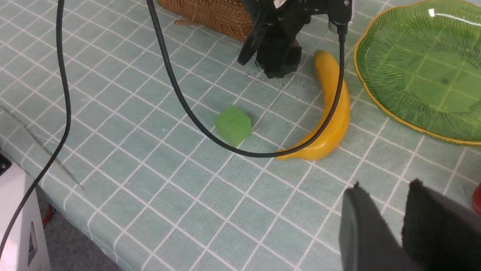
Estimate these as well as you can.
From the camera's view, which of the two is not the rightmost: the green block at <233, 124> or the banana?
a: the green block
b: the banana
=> a
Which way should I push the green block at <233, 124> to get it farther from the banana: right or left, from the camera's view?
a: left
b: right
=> a
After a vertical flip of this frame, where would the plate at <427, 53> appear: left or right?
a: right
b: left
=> a
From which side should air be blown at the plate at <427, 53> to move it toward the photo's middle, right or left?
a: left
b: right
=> b
